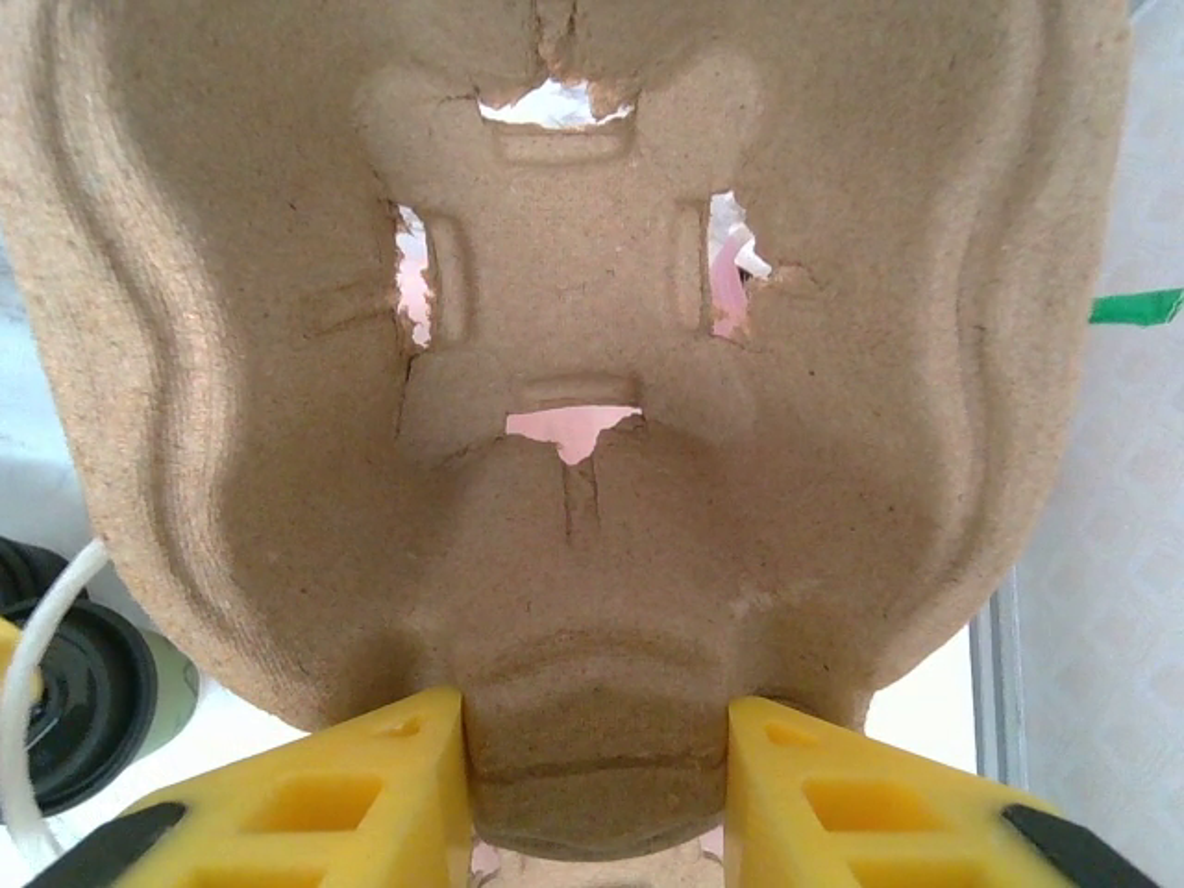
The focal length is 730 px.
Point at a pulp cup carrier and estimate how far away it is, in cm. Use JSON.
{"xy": [576, 333], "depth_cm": 10.5}
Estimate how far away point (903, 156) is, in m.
0.07
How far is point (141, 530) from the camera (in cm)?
7.5
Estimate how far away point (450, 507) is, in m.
0.10
